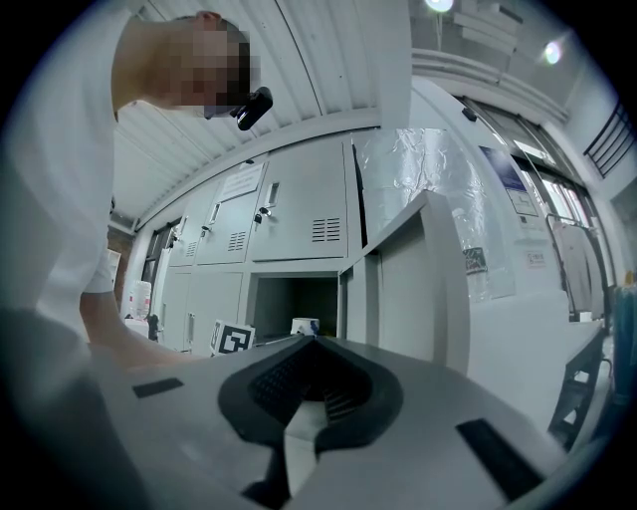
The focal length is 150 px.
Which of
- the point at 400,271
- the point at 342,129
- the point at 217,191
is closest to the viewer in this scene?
the point at 400,271

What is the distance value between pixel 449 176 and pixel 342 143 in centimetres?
37.2

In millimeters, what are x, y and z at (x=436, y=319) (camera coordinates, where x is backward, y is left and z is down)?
(-68, -67, 35)

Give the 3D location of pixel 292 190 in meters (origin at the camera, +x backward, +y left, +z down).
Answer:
(-0.431, 0.080, -0.204)

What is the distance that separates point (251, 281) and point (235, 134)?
1.786 m

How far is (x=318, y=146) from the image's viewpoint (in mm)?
470

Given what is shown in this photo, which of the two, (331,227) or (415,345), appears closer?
(415,345)

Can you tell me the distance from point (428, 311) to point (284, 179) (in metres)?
0.511

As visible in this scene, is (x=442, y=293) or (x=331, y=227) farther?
(x=331, y=227)

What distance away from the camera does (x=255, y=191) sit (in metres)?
0.490

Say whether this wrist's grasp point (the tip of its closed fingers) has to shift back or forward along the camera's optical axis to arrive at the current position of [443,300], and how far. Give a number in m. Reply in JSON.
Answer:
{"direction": "back", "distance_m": 0.042}

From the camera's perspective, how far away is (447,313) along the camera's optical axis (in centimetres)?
6.0

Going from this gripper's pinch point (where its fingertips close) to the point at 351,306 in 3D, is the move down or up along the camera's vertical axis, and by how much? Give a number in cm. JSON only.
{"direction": "down", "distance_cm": 4.1}

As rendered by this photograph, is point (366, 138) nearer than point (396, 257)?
No

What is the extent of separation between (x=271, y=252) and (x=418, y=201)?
354mm

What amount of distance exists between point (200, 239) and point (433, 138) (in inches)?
40.21

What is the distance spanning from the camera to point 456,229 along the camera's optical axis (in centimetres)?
7.4

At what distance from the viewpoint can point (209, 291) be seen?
42.0 cm

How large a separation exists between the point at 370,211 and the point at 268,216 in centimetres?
29.6

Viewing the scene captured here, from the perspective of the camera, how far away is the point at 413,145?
42.9 cm

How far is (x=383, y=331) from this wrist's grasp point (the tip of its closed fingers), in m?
0.097

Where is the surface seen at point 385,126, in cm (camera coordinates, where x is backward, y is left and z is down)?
(-97.7, -57.7, -113.0)

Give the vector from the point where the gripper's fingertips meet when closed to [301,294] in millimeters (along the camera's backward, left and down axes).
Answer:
(-628, 79, 130)

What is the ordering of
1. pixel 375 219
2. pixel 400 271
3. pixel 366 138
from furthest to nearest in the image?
pixel 366 138 > pixel 375 219 > pixel 400 271

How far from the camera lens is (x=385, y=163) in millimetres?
434

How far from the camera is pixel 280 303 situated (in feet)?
1.794

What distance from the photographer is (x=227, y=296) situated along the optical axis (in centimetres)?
39.2
